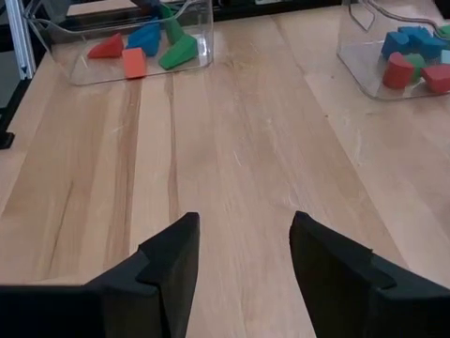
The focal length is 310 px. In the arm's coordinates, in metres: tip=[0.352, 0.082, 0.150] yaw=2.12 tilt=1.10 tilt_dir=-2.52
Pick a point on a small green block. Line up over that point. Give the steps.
Small green block: pixel (414, 59)
Going straight down, the gripper lands at: (265, 335)
Error right in the image: about 0.224 m
Error up in the image: about 0.307 m
Image right, in the arm's axes = (cos(yaw), sin(yaw)) = (cos(2.12), sin(2.12)) = (-0.522, 0.853)
Image up, in the arm's axes = (-sin(yaw), cos(yaw)) = (-0.853, -0.522)
Move = error right * image right + error up * image up = 0.224 * (-0.522, 0.853) + 0.307 * (-0.853, -0.522) = (-0.379, 0.031) m
Target = tip + move = (0.352, 0.082) + (-0.379, 0.031) = (-0.027, 0.113) m
Distance to move = sqrt((-0.379)^2 + 0.031^2) = 0.380 m
Lined up before the move (within 0.02 m)? 0.380 >= 0.02, so no
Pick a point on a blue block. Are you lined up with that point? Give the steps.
Blue block: pixel (397, 38)
Going straight down, the gripper lands at: (265, 335)
Error right in the image: about 0.218 m
Error up in the image: about 0.350 m
Image right, in the arm's axes = (cos(yaw), sin(yaw)) = (cos(2.12), sin(2.12)) = (-0.522, 0.853)
Image up, in the arm's axes = (-sin(yaw), cos(yaw)) = (-0.853, -0.522)
Move = error right * image right + error up * image up = 0.218 * (-0.522, 0.853) + 0.350 * (-0.853, -0.522) = (-0.412, 0.003) m
Target = tip + move = (0.352, 0.082) + (-0.412, 0.003) = (-0.060, 0.085) m
Distance to move = sqrt((-0.412)^2 + 0.003^2) = 0.412 m
Lined up (within 0.02 m)? 0.412 >= 0.02, so no
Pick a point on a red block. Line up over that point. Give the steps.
Red block: pixel (399, 69)
Going straight down, the gripper lands at: (265, 335)
Error right in the image: about 0.199 m
Error up in the image: about 0.289 m
Image right, in the arm's axes = (cos(yaw), sin(yaw)) = (cos(2.12), sin(2.12)) = (-0.522, 0.853)
Image up, in the arm's axes = (-sin(yaw), cos(yaw)) = (-0.853, -0.522)
Move = error right * image right + error up * image up = 0.199 * (-0.522, 0.853) + 0.289 * (-0.853, -0.522) = (-0.350, 0.019) m
Target = tip + move = (0.352, 0.082) + (-0.350, 0.019) = (0.002, 0.101) m
Distance to move = sqrt((-0.350)^2 + 0.019^2) = 0.351 m
Lined up before the move (within 0.02 m)? 0.351 >= 0.02, so no
